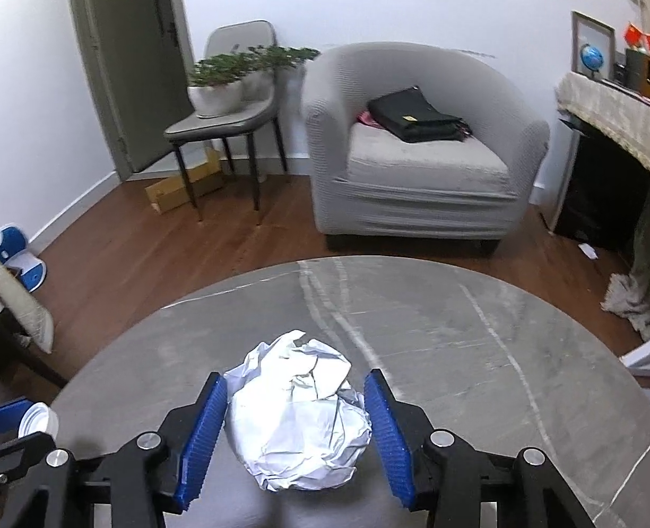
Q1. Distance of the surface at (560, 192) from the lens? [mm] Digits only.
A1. 1062

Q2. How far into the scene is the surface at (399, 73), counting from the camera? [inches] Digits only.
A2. 42.9

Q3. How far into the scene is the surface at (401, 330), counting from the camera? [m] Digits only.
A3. 0.213

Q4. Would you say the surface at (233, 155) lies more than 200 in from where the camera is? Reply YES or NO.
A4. NO

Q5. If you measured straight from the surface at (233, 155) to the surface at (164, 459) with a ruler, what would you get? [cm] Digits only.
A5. 176.1

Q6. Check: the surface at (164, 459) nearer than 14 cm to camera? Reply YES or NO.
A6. YES

